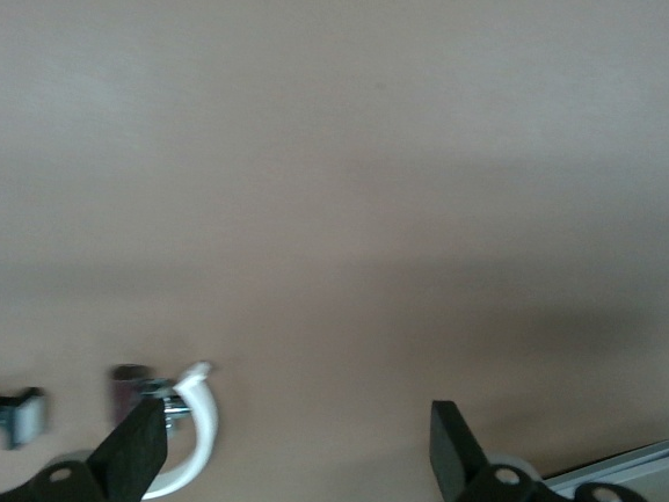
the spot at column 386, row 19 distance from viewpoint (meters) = 0.371
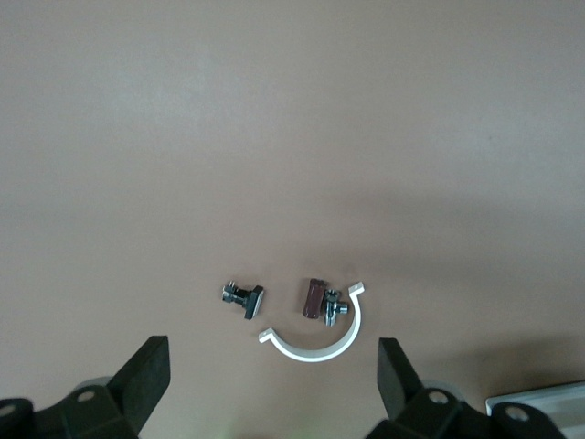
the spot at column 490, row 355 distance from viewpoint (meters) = 0.626
